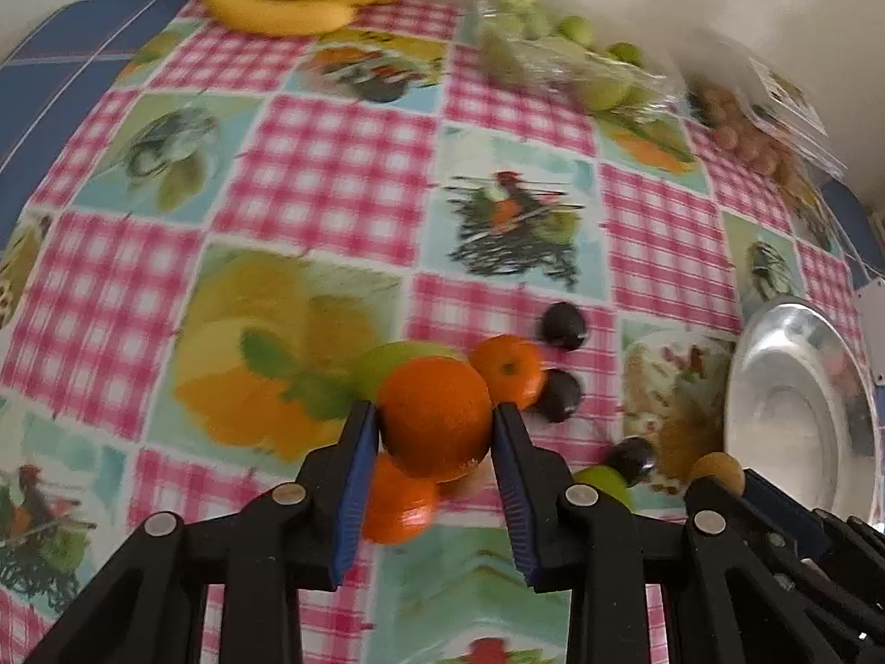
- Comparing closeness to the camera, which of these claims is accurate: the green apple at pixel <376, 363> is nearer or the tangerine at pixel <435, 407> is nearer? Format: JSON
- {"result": "the tangerine is nearer"}
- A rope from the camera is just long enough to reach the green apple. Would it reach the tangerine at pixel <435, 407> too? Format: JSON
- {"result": "yes"}
